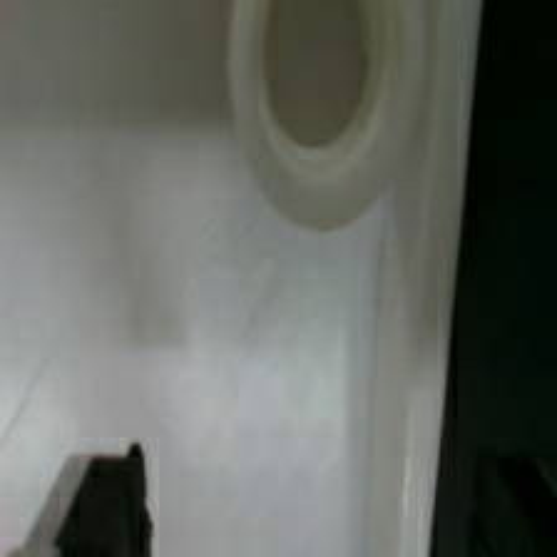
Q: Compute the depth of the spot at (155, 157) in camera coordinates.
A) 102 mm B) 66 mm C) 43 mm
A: A) 102 mm
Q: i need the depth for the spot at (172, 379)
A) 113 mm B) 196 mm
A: A) 113 mm
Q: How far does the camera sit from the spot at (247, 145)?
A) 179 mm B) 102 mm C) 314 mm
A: B) 102 mm
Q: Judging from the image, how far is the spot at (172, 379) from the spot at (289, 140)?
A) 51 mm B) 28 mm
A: A) 51 mm
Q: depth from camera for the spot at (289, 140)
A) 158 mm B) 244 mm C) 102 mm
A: C) 102 mm
